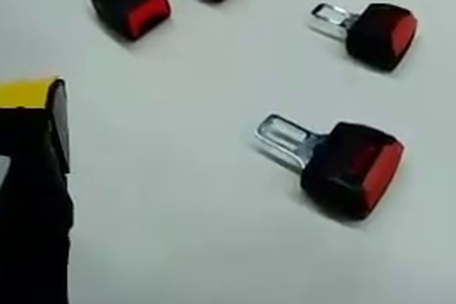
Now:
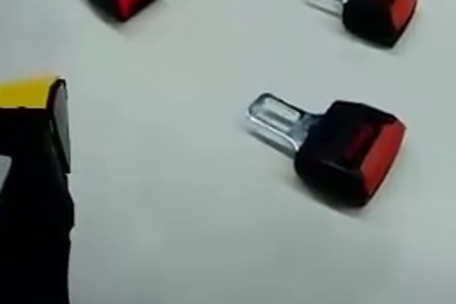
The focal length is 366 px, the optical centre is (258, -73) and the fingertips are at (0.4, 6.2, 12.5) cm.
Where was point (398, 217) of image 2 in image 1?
[397, 229]
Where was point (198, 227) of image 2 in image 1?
[207, 238]
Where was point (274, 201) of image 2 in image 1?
[278, 214]
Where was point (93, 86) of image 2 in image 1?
[101, 102]
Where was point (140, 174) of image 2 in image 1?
[149, 188]
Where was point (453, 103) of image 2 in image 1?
[450, 123]
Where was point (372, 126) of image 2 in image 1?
[374, 146]
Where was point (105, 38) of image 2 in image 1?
[115, 56]
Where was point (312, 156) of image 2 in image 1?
[317, 173]
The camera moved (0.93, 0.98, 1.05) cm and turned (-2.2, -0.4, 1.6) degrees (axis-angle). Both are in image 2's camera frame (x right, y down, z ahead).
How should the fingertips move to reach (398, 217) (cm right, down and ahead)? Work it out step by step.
Match in image 1: (397, 229)
Lens distortion: too large to triangulate
Estimated depth: about 13.1 cm
Right of the camera: about 7.1 cm
Down from the camera: about 14.7 cm
Offset = (right, down, depth) - fingertips = (7.1, 14.7, 13.1) - (0.4, 6.2, 12.5) = (6.7, 8.5, 0.6) cm
Between the fingers? no
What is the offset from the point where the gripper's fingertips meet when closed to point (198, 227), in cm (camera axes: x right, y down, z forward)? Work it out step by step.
Match in image 1: (207, 238)
Lens distortion: too large to triangulate
Estimated depth: about 13.7 cm
Right of the camera: about -3.1 cm
Down from the camera: about 15.3 cm
Offset = (right, down, depth) - fingertips = (-3.1, 15.3, 13.7) - (0.4, 6.2, 12.5) = (-3.5, 9.1, 1.2) cm
Between the fingers? no
